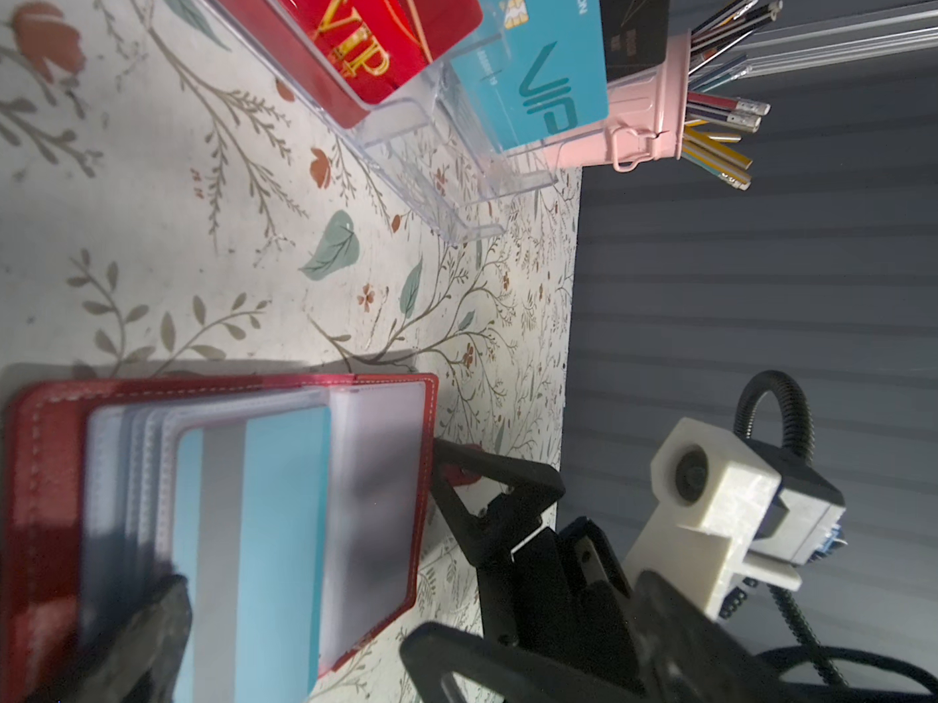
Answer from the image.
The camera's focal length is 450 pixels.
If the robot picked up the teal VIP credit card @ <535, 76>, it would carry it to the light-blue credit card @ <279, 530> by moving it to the left in the frame.
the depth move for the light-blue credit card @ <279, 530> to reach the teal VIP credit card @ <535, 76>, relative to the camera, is farther
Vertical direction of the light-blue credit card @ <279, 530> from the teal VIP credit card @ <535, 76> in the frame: down
